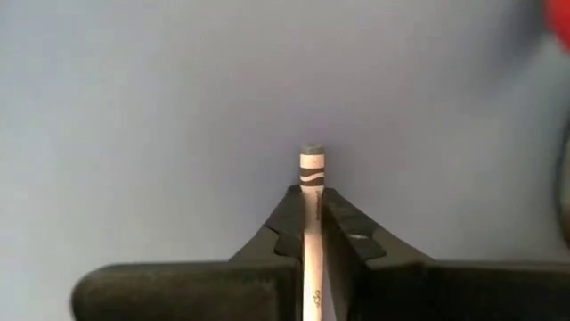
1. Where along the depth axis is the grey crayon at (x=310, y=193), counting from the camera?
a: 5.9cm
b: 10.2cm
b
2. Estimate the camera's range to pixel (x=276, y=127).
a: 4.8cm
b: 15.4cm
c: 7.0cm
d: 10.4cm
d
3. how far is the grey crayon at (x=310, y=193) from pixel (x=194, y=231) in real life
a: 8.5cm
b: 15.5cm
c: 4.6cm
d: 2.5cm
c
